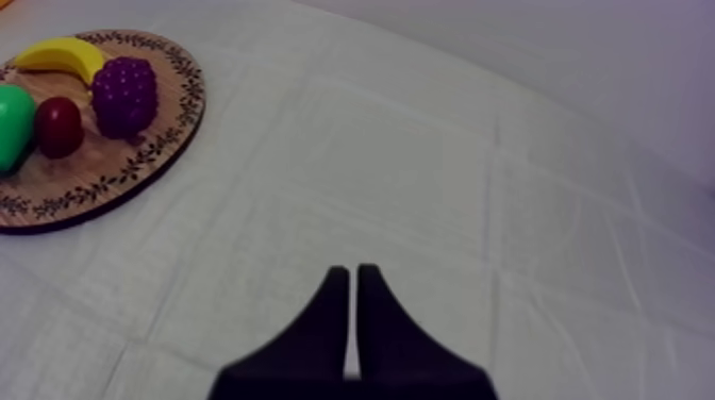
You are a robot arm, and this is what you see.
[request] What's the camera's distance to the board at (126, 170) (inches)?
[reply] 12.1 in.
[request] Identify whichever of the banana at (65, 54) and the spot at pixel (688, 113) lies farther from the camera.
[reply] The spot at pixel (688, 113).
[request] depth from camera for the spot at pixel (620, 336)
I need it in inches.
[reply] 13.0 in.
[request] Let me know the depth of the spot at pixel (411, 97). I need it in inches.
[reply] 19.2 in.
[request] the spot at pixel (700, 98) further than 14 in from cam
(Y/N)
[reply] Y.
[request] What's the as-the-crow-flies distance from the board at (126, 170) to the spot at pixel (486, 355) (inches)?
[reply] 12.9 in.
